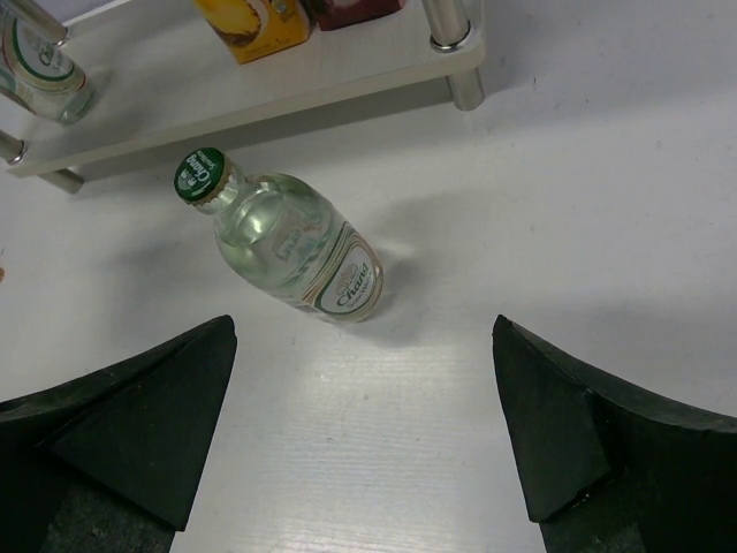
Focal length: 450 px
- How far in the gripper's pointing direction does the loose bottle seen at x=288, y=248 lie beyond the fingertips (millimetres)? Tell me briefly.
- Roughly 75 mm.
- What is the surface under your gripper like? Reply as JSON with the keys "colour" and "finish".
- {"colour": "white", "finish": "smooth, slightly shiny"}
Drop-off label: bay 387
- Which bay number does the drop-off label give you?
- Bay 387
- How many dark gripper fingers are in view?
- There are two gripper fingers in view.
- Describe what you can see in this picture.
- A clear glass bottle with a green cap stands on a white surface in front of two dark gripper fingers, with a low shelf behind it holding another bottle and some small cartons.
- Q: lateral offset of the loose bottle seen at x=288, y=248 from the end effector's fingertips. Report lengths in millimetres. Tell me briefly.
- Looks like 41 mm to the left.
